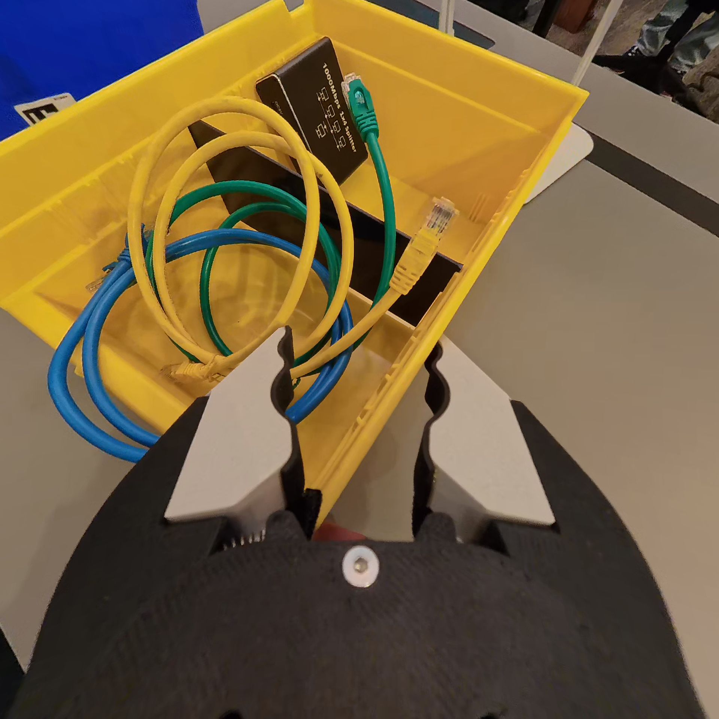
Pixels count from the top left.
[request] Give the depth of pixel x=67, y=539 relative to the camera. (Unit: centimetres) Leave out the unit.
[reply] 16.8
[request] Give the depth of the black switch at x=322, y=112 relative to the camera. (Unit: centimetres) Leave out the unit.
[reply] 21.8
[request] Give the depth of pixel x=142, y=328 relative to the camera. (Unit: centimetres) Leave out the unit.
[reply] 21.1
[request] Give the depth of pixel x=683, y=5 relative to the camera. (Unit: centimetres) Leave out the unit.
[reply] 160.7
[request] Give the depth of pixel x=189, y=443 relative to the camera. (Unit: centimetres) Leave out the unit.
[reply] 7.5
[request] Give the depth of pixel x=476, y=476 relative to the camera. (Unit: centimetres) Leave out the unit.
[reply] 6.9
